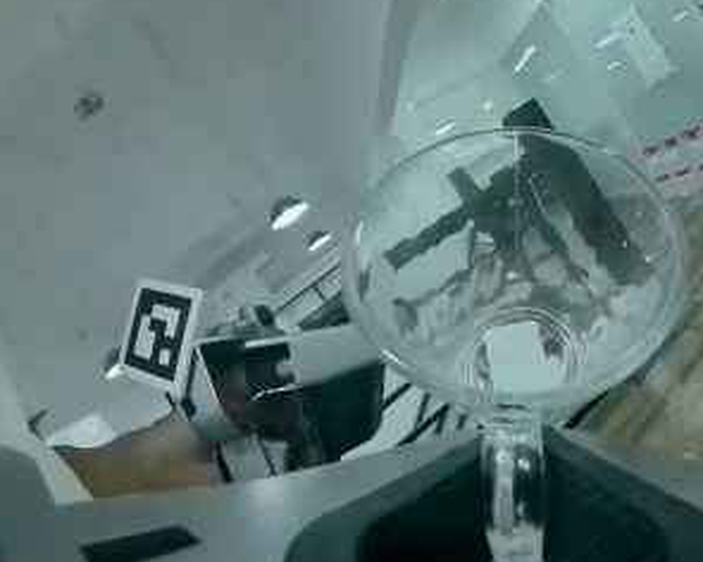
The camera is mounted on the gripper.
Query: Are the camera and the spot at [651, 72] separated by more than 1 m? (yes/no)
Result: yes
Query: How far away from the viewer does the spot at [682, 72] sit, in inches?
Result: About 68 in from the camera.
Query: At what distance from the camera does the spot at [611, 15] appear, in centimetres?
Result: Maybe 204 cm.
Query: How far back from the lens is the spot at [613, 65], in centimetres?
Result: 232 cm from the camera.
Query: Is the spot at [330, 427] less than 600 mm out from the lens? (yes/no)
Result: yes
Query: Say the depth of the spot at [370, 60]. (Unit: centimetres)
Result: I'd say 234 cm.
